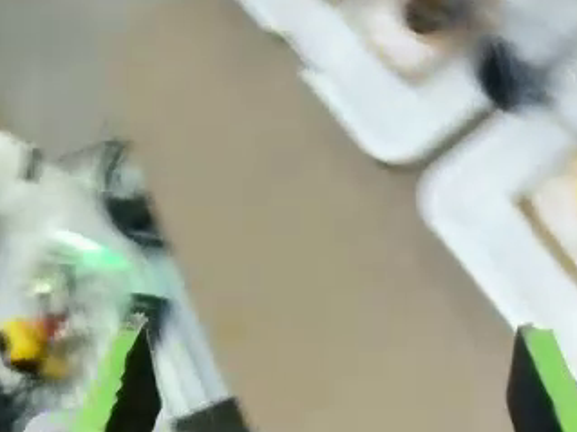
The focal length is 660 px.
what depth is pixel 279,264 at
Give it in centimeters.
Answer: Seen from the camera, pixel 279,264 lies at a depth of 68.8 cm.
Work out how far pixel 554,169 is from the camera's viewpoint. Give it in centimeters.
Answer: The distance from the camera to pixel 554,169 is 57.4 cm.
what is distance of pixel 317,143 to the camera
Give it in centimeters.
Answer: Pixel 317,143 is at a depth of 73.1 cm.
